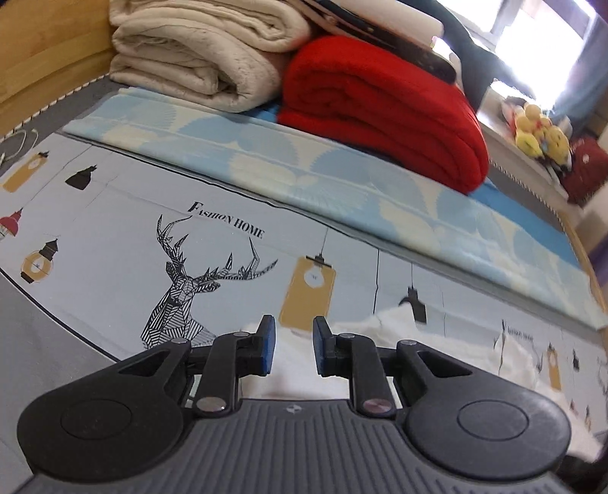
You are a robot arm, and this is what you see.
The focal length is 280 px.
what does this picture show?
a black two-fingered gripper is held over a bed with a printed sheet, with folded bedding piled along the far side and a bright window beyond.
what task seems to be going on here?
probably handling the white cloth on the bed
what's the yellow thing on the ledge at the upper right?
it looks like a little bunch of yellow plush toys.
Please tell me the depth of the pale blue patterned cover at 342,178 as seen from the camera.
~56 cm.
camera to the printed sheet at 114,247 distance pls
~34 cm.
